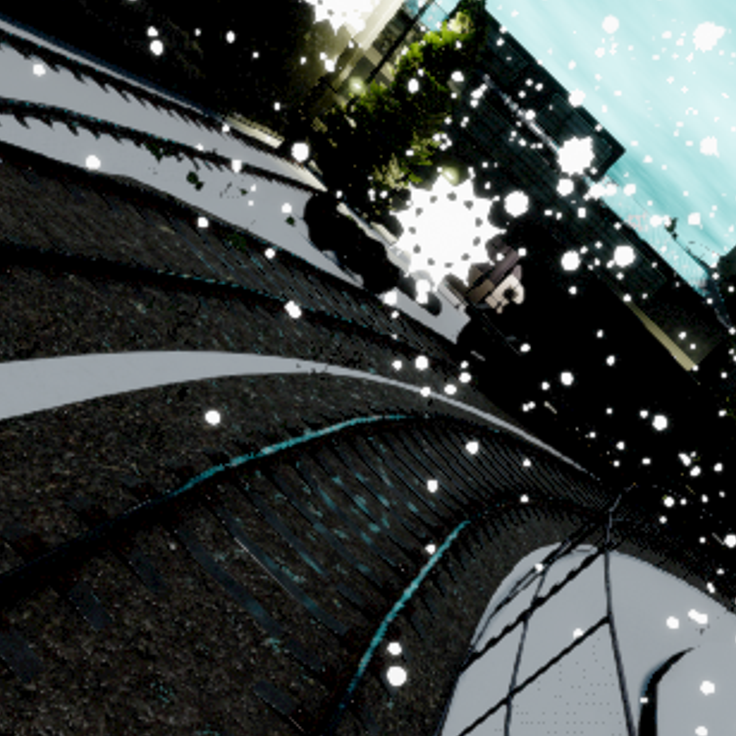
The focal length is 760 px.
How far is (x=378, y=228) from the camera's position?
37363mm

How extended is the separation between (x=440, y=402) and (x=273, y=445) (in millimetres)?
9815

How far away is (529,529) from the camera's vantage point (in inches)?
565

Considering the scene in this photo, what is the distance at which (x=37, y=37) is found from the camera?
55.3 feet

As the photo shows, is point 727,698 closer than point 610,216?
Yes

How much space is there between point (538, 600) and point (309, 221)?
57.4ft

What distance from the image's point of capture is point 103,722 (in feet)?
13.3

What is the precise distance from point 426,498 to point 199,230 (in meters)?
6.09

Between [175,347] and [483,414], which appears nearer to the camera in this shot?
[175,347]

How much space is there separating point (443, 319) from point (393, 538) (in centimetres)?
2070

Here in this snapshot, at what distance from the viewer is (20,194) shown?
30.6ft

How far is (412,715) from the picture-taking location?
6.42 metres

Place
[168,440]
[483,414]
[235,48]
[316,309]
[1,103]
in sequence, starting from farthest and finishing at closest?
[235,48] → [483,414] → [316,309] → [1,103] → [168,440]

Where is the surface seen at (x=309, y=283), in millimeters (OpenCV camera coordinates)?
(-1251, -1695, 16841)

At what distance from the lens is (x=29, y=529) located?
4.88 metres

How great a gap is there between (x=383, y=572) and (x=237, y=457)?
2.16 m

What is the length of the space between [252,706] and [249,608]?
1011 mm

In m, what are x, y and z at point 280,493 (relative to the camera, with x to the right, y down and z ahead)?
(-0.92, 1.35, 7.94)

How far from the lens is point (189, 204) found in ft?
49.8

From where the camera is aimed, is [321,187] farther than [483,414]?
Yes

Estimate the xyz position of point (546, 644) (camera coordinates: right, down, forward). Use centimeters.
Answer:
(253, 394, 1039)

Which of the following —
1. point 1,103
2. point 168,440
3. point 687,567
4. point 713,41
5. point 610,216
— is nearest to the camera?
point 713,41

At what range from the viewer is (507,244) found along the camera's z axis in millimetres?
38268
